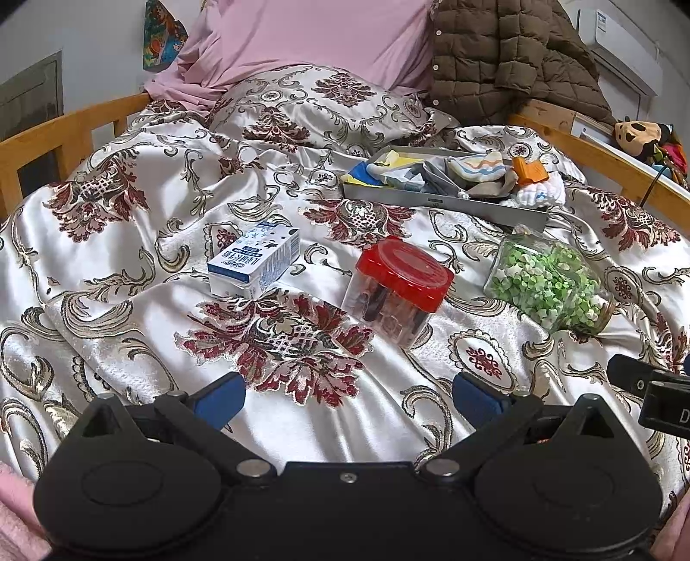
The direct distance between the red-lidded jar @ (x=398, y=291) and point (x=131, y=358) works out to 0.21 m.
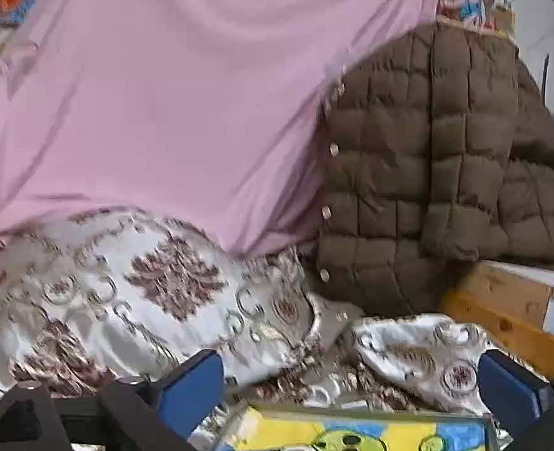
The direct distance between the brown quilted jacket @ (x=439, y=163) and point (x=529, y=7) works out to 1.14 m.
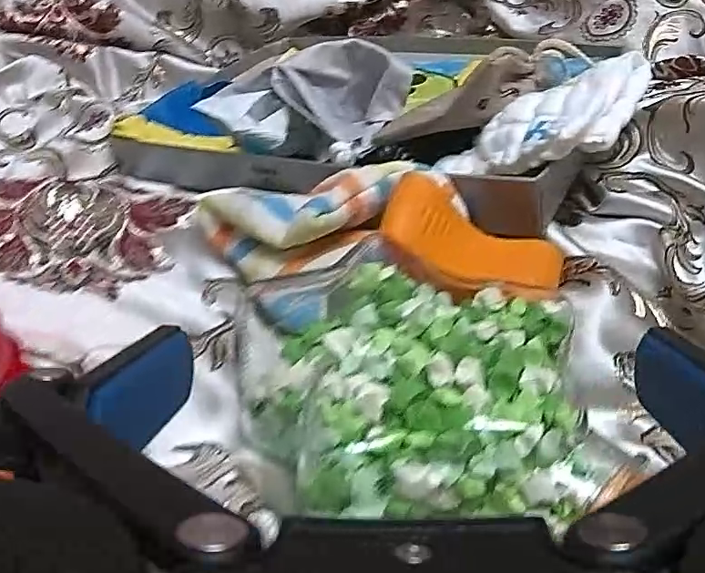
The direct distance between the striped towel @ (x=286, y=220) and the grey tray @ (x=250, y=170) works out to 0.11 m.
